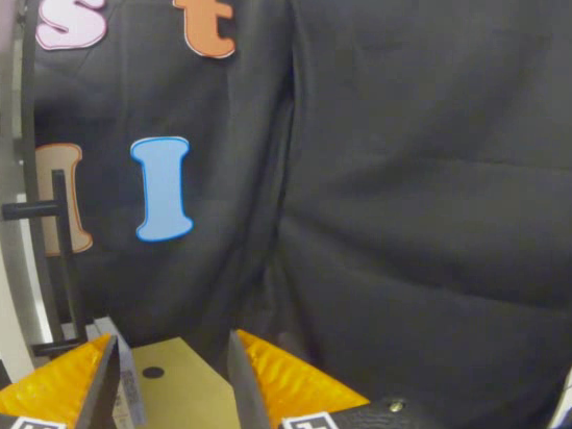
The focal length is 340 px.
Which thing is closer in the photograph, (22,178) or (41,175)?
(22,178)

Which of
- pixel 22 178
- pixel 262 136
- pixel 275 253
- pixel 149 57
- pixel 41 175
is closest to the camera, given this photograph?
pixel 22 178

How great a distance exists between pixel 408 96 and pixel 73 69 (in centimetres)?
87.2

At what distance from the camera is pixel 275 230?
3.907 ft

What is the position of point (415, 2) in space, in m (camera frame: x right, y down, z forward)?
(0.440, -0.646, 0.739)

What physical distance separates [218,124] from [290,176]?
0.312 m

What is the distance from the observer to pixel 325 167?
1013 mm

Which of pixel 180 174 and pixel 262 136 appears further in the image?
pixel 262 136

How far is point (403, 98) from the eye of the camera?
0.821 metres

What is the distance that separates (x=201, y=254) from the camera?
101.1cm

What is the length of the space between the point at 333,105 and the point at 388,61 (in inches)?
9.23

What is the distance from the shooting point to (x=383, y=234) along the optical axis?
883mm

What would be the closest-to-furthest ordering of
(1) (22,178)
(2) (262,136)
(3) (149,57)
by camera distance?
1. (1) (22,178)
2. (3) (149,57)
3. (2) (262,136)

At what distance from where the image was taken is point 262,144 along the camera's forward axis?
103.5 centimetres

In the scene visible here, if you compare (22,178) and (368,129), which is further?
(368,129)

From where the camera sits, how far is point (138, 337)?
3.055 ft

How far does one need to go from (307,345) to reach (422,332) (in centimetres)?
49.6

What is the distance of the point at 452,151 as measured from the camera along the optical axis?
748 millimetres

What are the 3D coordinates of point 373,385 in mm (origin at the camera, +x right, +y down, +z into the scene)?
(318, 582, 903)

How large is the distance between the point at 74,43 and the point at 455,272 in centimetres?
114.7

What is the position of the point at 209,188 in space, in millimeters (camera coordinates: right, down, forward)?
(-227, -87, 987)

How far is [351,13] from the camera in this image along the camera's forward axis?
0.885 meters

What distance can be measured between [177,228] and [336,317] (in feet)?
1.913
